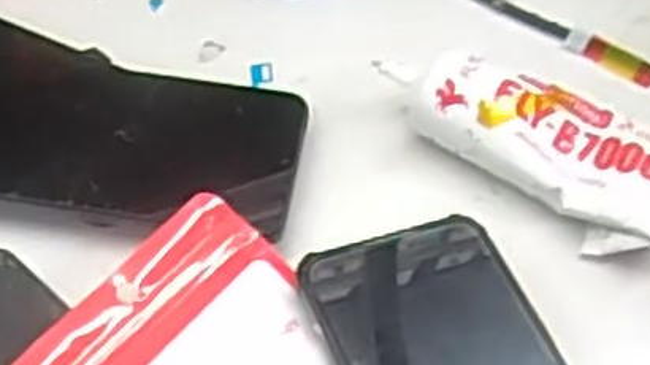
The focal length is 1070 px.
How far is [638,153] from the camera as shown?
429 millimetres

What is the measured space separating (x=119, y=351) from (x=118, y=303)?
17mm

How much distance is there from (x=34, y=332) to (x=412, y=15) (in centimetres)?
23.5

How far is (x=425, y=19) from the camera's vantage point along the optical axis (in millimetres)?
500

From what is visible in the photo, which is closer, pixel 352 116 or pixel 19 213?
pixel 19 213

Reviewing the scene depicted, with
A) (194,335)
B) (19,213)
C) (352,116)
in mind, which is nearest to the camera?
(194,335)

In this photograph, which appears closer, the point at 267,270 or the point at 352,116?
the point at 267,270

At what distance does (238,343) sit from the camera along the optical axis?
38.5 cm

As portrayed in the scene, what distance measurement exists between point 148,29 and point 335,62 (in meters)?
0.089

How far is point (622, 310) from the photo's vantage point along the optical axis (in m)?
0.406

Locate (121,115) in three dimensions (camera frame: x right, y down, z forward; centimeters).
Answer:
(-8.4, -2.8, 44.0)

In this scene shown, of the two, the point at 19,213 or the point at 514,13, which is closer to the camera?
the point at 19,213

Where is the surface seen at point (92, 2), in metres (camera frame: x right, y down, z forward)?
(-0.110, -0.085, 0.505)

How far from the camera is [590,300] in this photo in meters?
0.409

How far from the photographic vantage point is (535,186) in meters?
0.425

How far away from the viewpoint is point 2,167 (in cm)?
42.6

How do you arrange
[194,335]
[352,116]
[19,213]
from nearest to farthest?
[194,335] < [19,213] < [352,116]

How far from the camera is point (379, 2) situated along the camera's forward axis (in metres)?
0.507

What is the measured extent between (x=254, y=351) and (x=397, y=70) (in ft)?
0.455

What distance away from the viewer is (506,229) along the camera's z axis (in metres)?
0.428

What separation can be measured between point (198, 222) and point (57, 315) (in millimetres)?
62

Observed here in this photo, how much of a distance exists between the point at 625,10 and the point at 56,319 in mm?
303

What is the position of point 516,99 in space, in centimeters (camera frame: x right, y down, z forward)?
(7.7, -3.4, 43.7)
